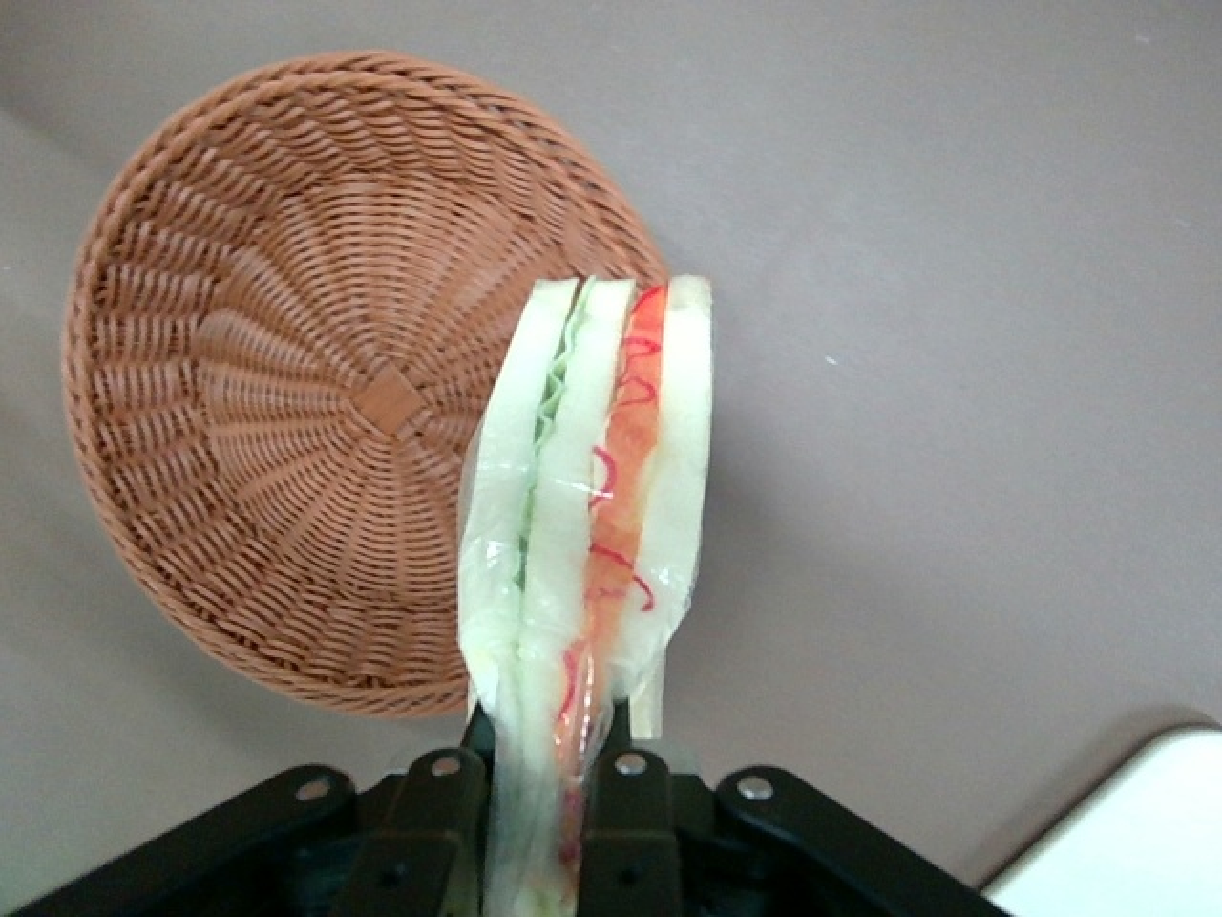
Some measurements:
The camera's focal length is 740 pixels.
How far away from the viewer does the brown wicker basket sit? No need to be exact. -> 36 cm
